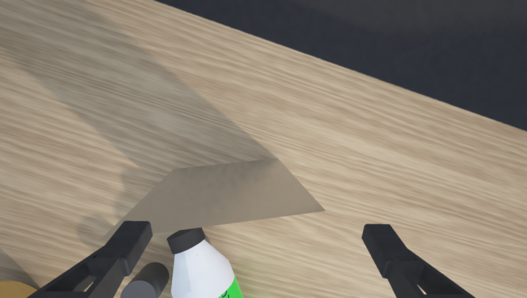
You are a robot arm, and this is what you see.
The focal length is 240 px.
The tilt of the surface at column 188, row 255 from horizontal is 26°.
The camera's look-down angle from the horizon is 83°.
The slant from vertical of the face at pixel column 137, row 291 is 90°.
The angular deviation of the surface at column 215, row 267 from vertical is 35°.
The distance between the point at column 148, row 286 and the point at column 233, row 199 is 12cm.
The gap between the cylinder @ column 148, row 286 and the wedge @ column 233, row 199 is 6cm.
